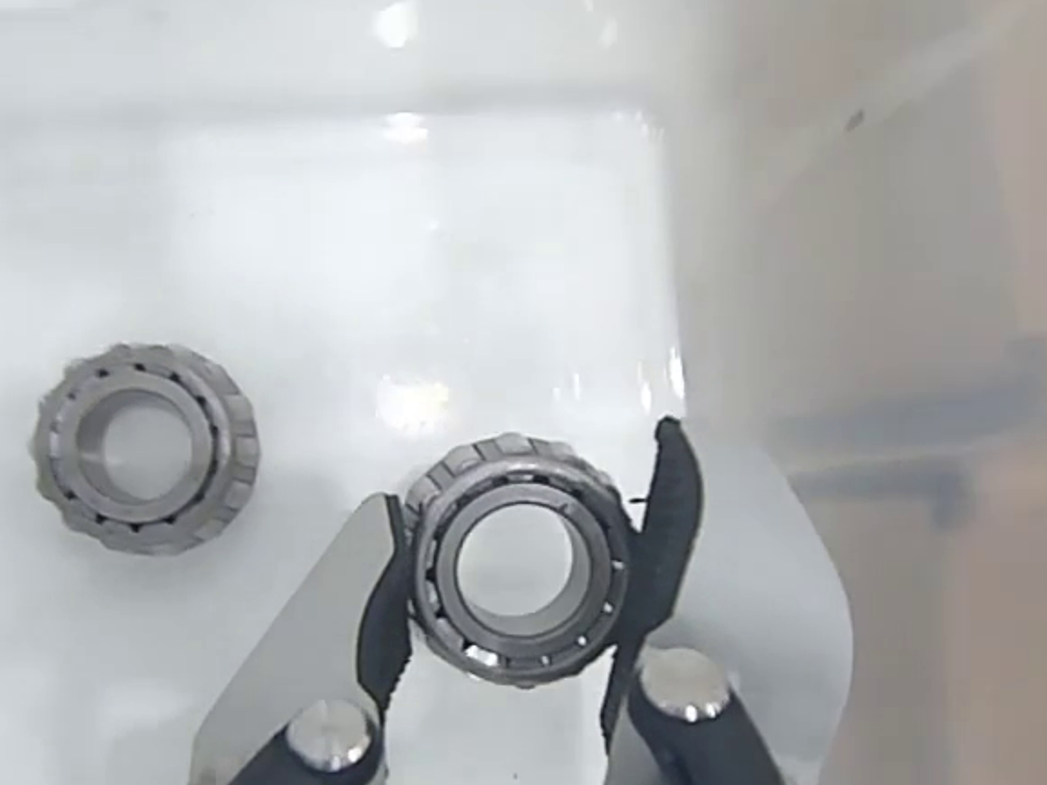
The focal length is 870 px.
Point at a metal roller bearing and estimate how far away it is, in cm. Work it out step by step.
Position in the image: (180, 383)
Edges: (33, 449), (258, 449)
Size in pixels = 258 - 33 = 225 px
Physical size ~ 3.7 cm
Distance = focal length * physical size / size in pixels = 870 * 3.7 / 225 = 14.3 cm
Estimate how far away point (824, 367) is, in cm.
13.6
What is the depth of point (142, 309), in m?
0.161
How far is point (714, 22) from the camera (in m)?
0.144
